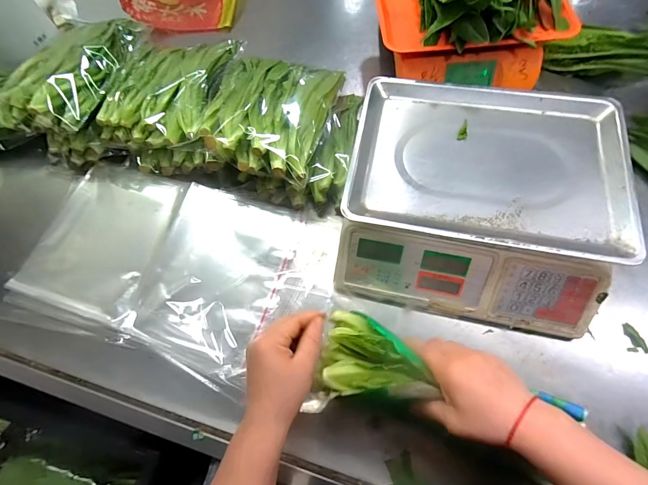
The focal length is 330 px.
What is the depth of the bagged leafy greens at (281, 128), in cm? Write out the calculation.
Endpoints: (290, 63), (247, 173)
True size ≈ 18.1 cm
Apparent size = √((290 − 247)² + (173 − 63)²) = 118 px
Depth = focal length × true size / apparent size = 330 × 18.1 / 118 = 50.6 cm
